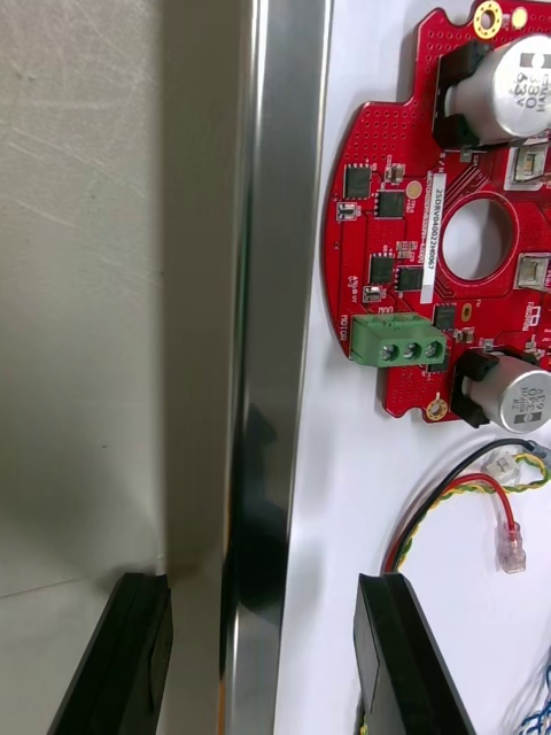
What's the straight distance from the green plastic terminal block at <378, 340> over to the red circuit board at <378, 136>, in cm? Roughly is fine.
5 cm

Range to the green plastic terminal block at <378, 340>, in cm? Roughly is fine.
11 cm

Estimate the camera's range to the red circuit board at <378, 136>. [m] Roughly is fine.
0.10 m

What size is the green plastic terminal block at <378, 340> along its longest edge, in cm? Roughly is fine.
2 cm

